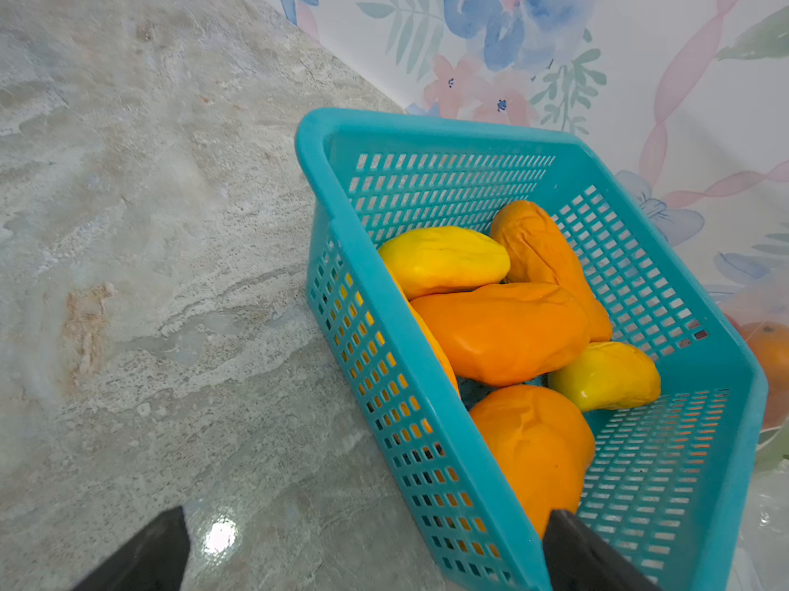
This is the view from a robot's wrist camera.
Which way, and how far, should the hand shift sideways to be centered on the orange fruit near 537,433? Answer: 9.3 cm right
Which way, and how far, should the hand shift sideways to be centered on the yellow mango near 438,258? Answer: 5.0 cm right
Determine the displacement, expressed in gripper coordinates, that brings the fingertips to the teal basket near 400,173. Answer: 2.1 cm right / 5.1 cm up / 18.7 cm forward
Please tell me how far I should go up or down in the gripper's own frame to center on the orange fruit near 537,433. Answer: 6.4 cm down
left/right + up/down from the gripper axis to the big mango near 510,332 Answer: 9.6 cm right / 4.1 cm down
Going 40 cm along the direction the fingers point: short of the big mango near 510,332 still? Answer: No
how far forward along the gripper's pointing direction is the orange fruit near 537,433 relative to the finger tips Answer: 9.6 cm
